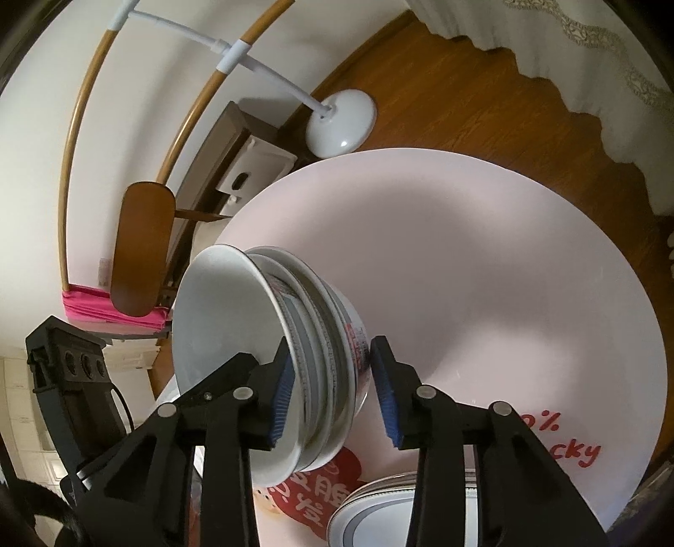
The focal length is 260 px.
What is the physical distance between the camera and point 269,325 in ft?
0.514

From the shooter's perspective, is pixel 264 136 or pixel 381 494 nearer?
pixel 381 494

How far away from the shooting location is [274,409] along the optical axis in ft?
0.244

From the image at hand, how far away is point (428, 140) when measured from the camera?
0.840m

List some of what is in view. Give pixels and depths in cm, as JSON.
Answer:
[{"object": "round pink table", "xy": [484, 274], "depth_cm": 13.0}]

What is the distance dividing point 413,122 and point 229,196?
0.858 meters

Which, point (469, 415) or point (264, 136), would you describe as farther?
point (264, 136)

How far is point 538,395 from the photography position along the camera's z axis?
103 millimetres

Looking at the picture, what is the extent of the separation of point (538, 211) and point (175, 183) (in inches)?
61.32

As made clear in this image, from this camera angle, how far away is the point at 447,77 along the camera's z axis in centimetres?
76.5

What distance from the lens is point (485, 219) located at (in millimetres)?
129

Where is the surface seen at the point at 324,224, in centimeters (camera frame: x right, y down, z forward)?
(-0.7, -4.1, 20.3)

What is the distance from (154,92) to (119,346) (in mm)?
2828

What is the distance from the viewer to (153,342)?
2.642 m

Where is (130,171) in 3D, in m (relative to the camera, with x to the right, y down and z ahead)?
(-1.050, -0.546, 0.958)

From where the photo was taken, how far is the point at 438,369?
0.473 ft

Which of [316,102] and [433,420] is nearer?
[433,420]

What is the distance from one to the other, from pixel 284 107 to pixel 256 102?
0.515 feet
